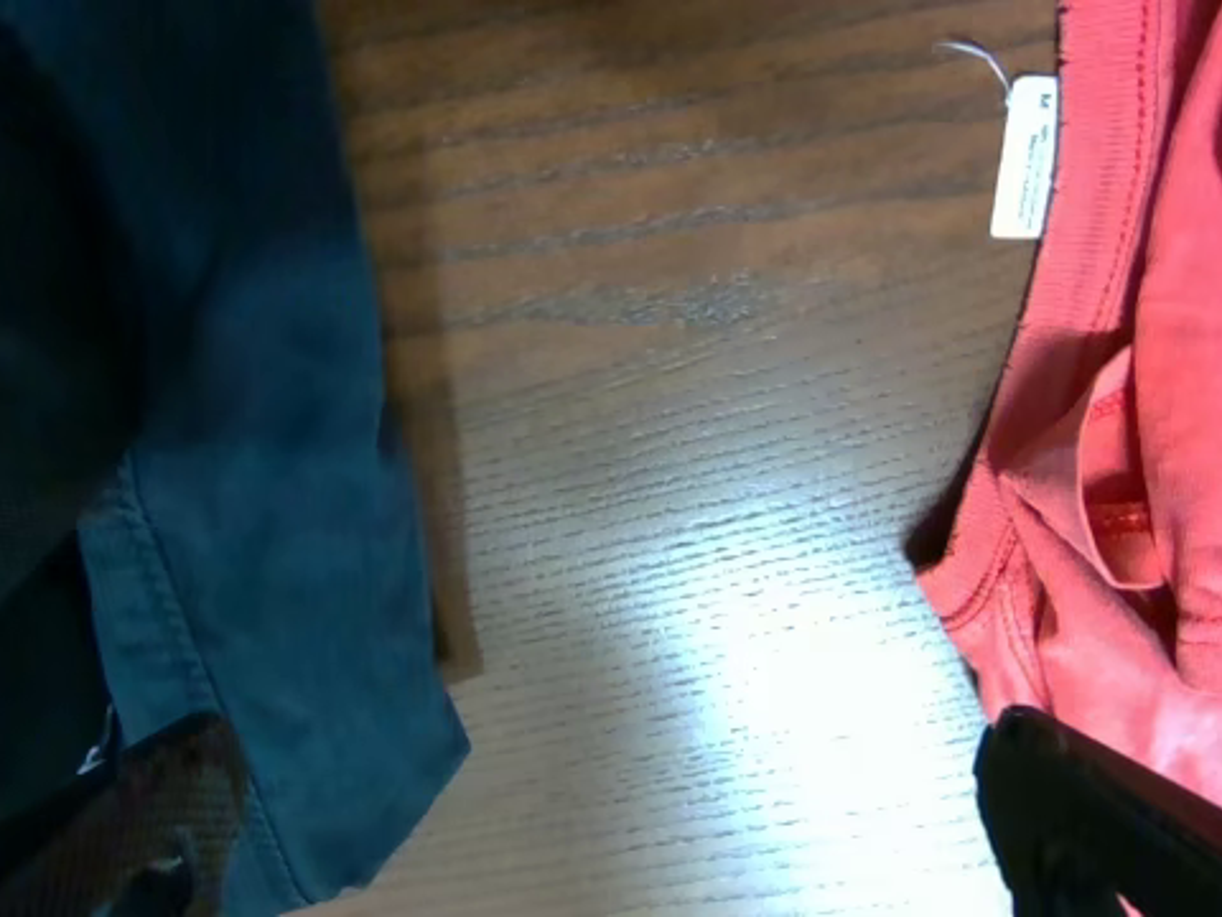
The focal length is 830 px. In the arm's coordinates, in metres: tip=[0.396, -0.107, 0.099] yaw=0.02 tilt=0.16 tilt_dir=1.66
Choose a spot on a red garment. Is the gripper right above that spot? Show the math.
Red garment: pixel (1174, 582)
Going straight down, the gripper lands at: (613, 469)
Offset right in the picture ≈ 0.123 m
Offset up in the picture ≈ -0.015 m
Picture right, in the arm's axes = (cos(yaw), sin(yaw)) = (cos(0.02), sin(0.02)) = (1.000, 0.020)
Picture up, in the arm's axes = (-sin(yaw), cos(yaw)) = (-0.020, 1.000)
Move = offset right * picture right + offset up * picture up = 0.123 * (1.000, 0.020) + (-0.015) * (-0.020, 1.000) = (0.123, -0.013) m
Goal = tip + move = (0.396, -0.107) + (0.123, -0.013) = (0.519, -0.120) m
Length of the move = sqrt(0.123^2 + (-0.013)^2) = 0.124 m
Lined up (within 0.02 m)? 0.124 >= 0.02, so no
